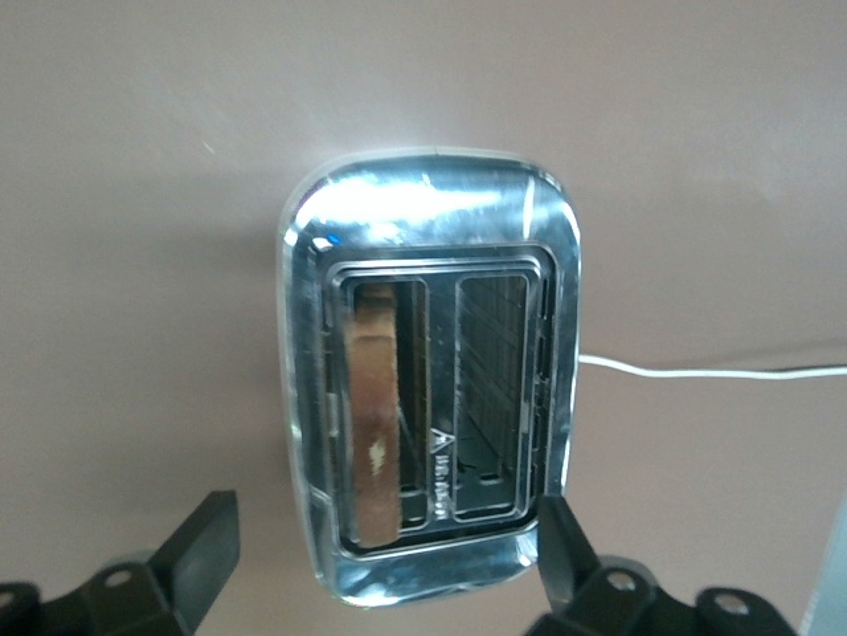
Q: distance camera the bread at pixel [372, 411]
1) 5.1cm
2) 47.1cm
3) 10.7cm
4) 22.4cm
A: 4)
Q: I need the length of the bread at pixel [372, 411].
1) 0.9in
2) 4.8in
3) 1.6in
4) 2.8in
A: 2)
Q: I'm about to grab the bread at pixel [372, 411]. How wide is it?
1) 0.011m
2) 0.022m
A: 2)
